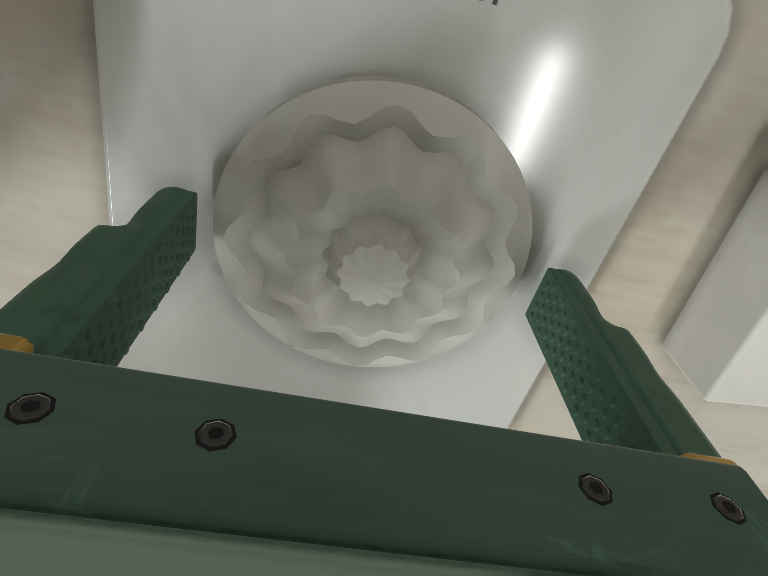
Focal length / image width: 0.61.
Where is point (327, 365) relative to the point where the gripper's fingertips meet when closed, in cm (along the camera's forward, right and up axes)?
(4.1, -2.0, -4.1)

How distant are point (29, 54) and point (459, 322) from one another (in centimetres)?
16.2

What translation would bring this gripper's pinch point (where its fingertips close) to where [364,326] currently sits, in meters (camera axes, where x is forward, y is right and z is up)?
(0.009, -0.004, -0.023)

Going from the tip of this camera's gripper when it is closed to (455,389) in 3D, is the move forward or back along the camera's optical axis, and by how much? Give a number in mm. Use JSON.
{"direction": "forward", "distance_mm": 50}

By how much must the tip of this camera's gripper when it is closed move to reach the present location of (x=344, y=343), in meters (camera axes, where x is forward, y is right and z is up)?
(0.023, -0.012, -0.030)

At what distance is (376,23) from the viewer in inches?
5.01

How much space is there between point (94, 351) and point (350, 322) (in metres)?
0.082

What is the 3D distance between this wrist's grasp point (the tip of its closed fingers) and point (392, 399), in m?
0.078

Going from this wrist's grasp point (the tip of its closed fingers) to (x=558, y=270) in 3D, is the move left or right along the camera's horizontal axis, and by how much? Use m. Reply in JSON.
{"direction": "right", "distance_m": 0.060}

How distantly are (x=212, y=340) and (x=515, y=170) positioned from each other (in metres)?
0.128

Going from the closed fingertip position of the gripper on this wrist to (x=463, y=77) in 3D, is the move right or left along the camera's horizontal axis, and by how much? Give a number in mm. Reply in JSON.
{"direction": "right", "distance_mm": 25}

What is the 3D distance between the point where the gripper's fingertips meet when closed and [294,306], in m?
0.035

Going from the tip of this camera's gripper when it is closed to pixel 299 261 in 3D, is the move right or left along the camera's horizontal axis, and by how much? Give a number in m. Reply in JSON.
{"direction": "left", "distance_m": 0.023}

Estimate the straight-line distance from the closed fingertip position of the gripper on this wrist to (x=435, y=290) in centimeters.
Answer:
2.2

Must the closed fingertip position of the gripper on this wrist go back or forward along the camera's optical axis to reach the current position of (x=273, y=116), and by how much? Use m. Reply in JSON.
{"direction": "back", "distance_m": 0.020}

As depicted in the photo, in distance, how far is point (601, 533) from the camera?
0.193ft

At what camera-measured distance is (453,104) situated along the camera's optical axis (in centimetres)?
13.2

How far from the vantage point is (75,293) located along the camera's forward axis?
0.294ft

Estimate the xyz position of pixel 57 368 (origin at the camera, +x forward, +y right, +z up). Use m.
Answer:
(0.060, -0.041, -0.010)

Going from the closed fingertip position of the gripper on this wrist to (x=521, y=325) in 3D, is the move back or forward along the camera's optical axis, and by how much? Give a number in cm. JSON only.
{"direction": "forward", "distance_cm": 3.2}
